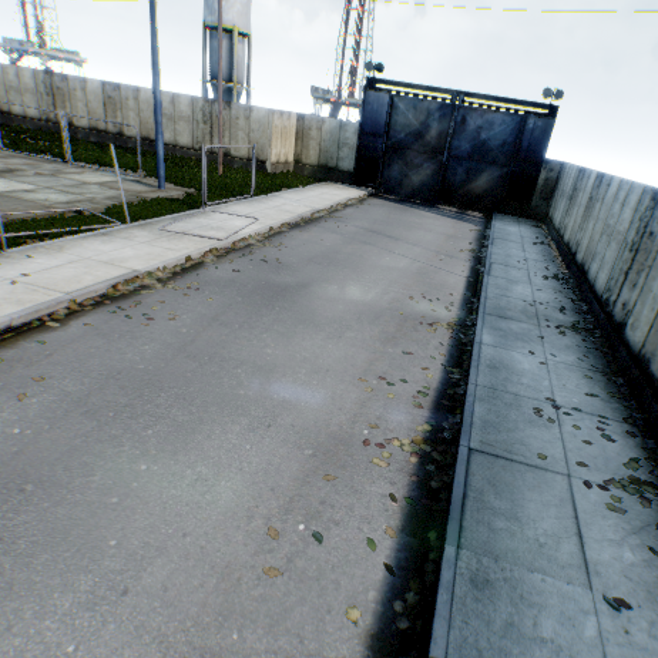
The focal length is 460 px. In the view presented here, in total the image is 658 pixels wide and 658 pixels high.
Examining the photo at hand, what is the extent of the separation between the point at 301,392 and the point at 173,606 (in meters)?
3.68

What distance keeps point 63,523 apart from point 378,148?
90.5ft

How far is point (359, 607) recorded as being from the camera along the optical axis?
4109 mm

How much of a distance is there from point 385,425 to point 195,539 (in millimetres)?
3065

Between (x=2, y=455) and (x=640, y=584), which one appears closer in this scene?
(x=640, y=584)

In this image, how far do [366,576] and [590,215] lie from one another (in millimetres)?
14896

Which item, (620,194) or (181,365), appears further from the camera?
(620,194)

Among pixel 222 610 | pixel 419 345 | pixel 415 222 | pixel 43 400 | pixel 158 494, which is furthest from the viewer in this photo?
pixel 415 222

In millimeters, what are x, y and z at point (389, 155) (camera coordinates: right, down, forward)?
(3851, -10673, 28374)

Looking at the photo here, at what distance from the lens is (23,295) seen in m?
9.03

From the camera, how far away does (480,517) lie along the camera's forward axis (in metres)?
4.94

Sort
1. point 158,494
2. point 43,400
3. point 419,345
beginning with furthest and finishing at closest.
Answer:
point 419,345
point 43,400
point 158,494

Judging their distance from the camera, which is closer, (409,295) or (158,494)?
(158,494)

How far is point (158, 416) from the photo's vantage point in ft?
21.1

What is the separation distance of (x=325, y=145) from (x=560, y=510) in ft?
92.1

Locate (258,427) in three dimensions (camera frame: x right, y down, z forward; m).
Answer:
(-0.95, 1.38, 6.39)

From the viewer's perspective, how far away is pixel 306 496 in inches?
209

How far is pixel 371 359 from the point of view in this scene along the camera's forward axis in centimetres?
857

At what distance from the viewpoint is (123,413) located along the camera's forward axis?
6418mm

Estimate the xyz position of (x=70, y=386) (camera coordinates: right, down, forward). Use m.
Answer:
(-3.65, 0.84, 6.88)

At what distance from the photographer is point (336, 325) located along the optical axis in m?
9.83

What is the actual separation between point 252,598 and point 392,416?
3.44 m

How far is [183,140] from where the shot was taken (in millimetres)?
29096
